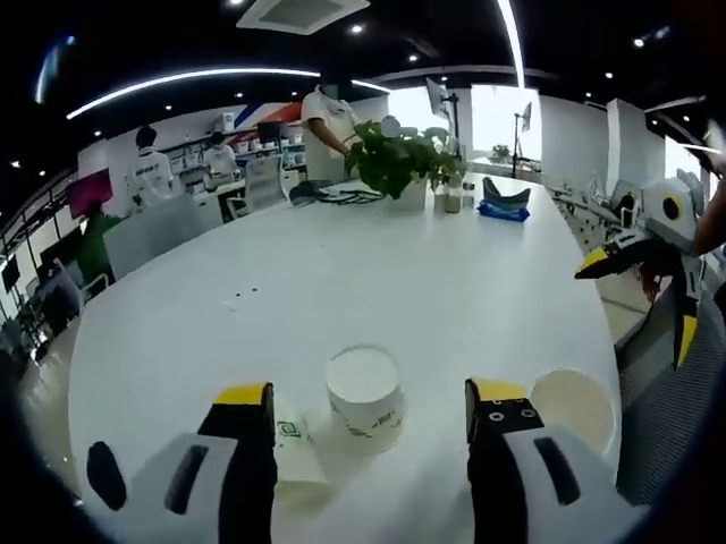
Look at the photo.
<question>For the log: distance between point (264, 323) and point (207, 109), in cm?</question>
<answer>578.5</answer>
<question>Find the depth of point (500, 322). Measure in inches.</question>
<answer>11.5</answer>
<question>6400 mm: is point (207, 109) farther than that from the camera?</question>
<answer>no</answer>
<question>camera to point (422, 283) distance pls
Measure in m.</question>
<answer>0.390</answer>
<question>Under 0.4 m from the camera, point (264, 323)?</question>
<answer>yes</answer>
